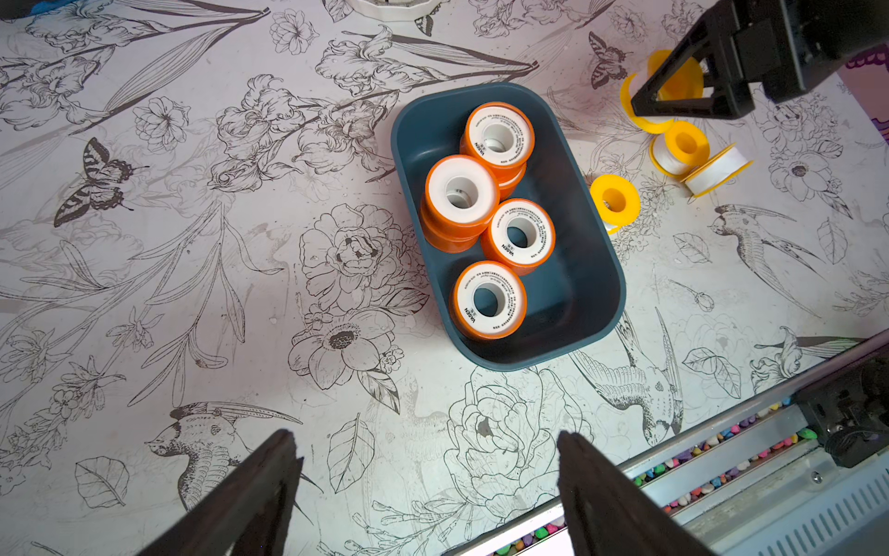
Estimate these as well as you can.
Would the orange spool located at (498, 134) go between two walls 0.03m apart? no
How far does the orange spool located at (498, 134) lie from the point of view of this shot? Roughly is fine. approximately 0.32m
